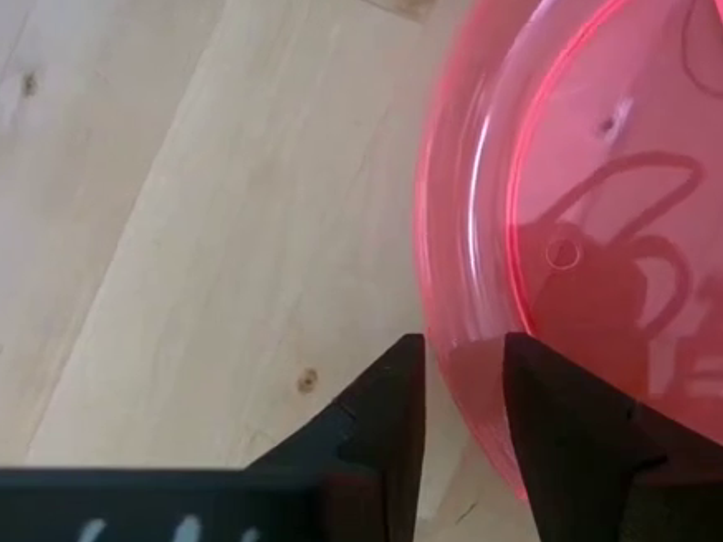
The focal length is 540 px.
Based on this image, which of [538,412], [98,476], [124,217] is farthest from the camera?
[124,217]

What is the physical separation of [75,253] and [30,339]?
2.4 cm

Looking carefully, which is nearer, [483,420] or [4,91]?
[483,420]

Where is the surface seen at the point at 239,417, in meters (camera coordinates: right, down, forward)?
(-0.028, 0.034, 0.127)

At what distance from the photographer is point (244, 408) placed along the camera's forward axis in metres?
0.127

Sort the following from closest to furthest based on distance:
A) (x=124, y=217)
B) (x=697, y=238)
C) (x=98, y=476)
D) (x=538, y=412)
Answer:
(x=98, y=476) < (x=538, y=412) < (x=697, y=238) < (x=124, y=217)

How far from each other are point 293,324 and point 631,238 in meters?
0.077

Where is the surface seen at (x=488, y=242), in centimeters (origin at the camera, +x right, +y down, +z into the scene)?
(2.8, -0.6, 11.5)

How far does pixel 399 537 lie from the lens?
2.91 inches

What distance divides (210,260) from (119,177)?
0.031 meters

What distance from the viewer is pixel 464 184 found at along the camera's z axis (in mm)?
116

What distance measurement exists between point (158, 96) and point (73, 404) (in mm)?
77

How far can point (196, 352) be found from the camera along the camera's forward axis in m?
0.130

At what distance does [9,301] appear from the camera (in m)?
0.141

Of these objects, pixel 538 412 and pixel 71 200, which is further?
pixel 71 200

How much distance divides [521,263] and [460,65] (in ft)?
0.151

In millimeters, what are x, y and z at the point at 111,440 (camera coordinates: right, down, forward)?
(-59, 41, 134)

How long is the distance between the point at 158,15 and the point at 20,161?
0.165ft

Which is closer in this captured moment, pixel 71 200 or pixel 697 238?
pixel 697 238

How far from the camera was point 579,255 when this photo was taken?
0.363 feet

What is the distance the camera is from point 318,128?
12.5 cm

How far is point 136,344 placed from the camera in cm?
13.3

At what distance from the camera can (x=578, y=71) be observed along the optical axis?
112mm
